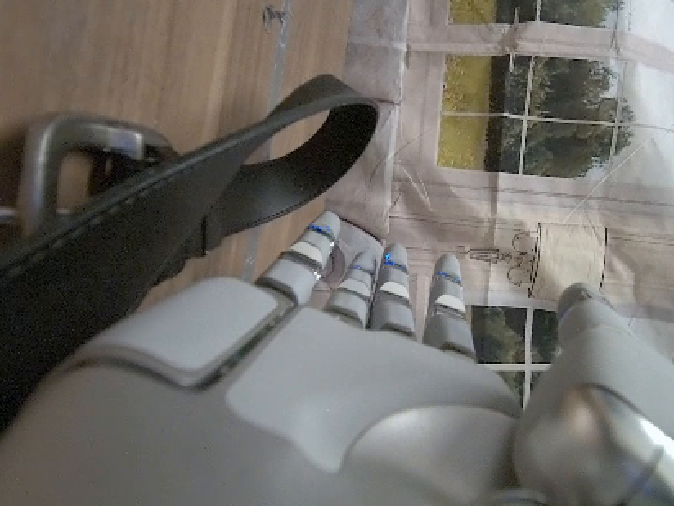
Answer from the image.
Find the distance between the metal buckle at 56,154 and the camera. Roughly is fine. 4 inches
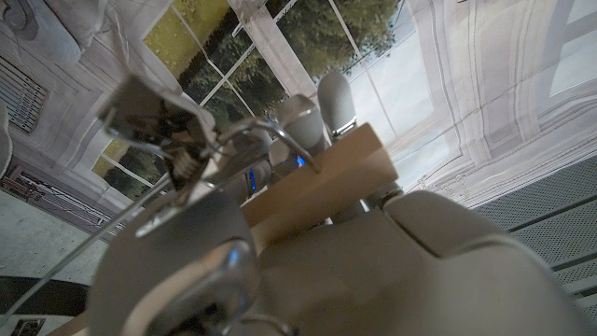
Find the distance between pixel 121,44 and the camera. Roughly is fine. 14 inches
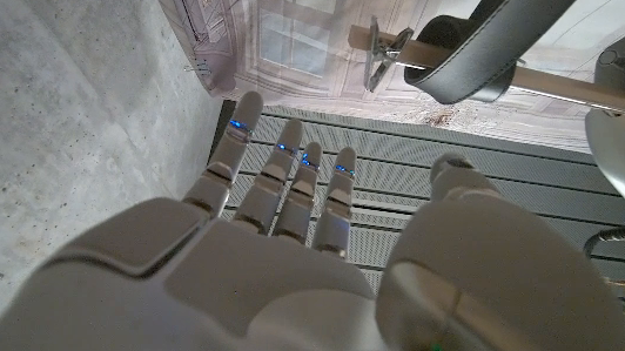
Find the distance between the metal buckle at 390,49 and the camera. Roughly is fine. 8 inches
